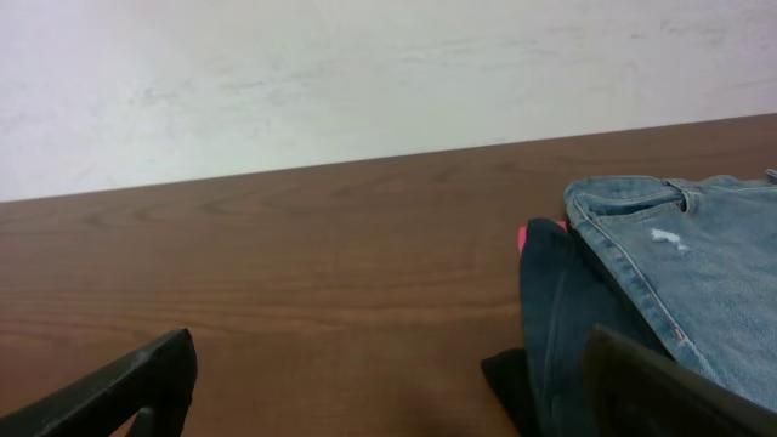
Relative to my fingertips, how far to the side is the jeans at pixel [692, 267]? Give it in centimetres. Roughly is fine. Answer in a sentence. Seen from the wrist camera, the jeans at pixel [692, 267] is offset from the fingertips by 20 centimetres right.
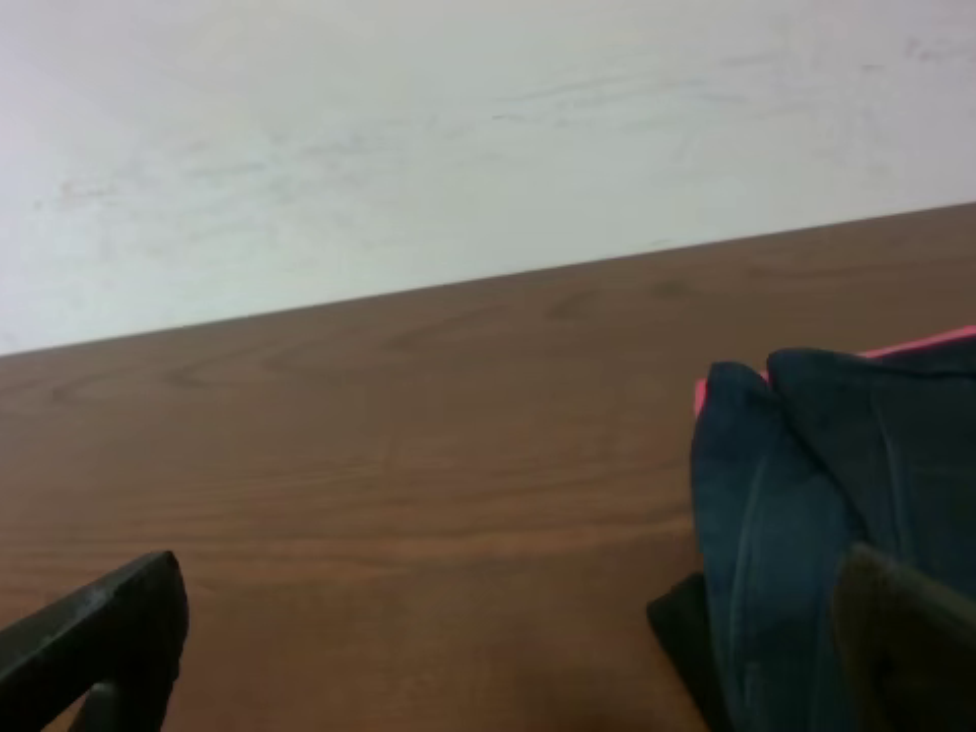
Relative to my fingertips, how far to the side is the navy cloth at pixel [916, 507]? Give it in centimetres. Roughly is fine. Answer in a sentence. Seen from the wrist camera, the navy cloth at pixel [916, 507] is offset from the fingertips by 17 centimetres right.
